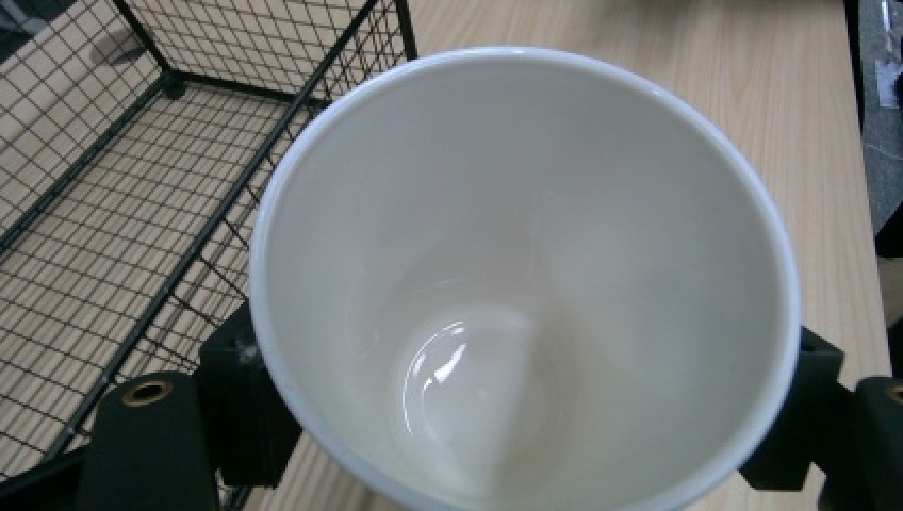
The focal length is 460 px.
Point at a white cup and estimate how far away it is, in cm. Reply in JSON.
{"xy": [522, 279], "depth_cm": 11.2}
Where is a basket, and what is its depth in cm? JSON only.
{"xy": [116, 192], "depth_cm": 28.5}
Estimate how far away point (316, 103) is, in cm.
30.9
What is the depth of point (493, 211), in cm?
9.5
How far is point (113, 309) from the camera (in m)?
0.241
